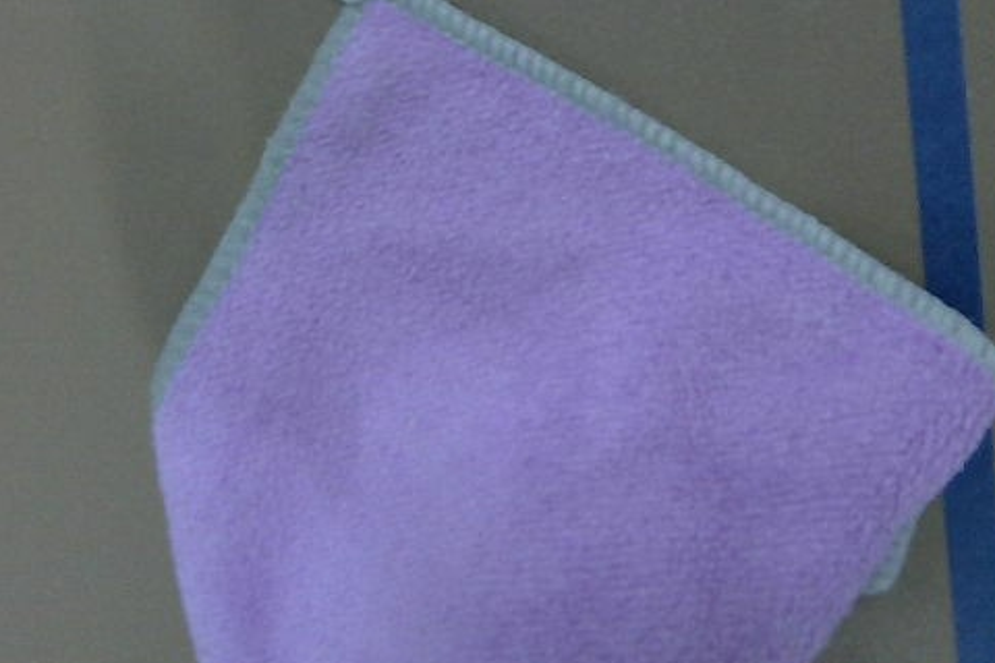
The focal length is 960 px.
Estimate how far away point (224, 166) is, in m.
0.197
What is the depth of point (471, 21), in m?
0.182
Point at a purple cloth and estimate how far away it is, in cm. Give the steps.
Location: (527, 419)
Edges: (203, 280), (836, 625)
Size in the image = sqrt((836 - 203)^2 + (625 - 280)^2) = 721 px
Real size ≈ 13.6 cm
Distance = focal length * real size / size in the image = 960 * 13.6 / 721 = 18.1 cm
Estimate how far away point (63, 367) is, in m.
0.209
